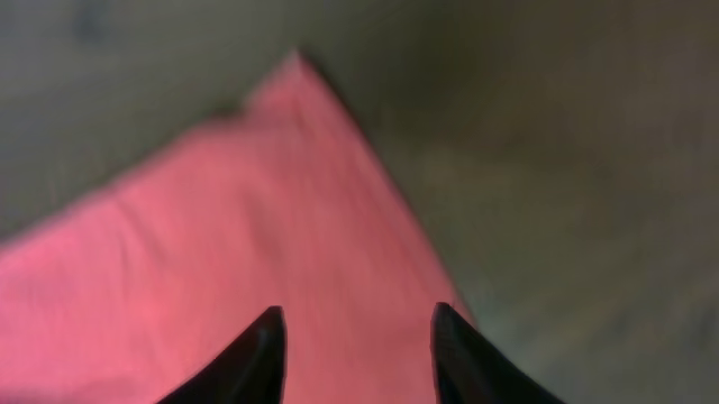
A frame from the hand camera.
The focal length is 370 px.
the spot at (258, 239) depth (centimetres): 20.5
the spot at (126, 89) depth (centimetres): 21.2
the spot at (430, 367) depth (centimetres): 19.4
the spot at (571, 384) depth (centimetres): 18.5
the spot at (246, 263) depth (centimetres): 20.6
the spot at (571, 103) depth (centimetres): 18.1
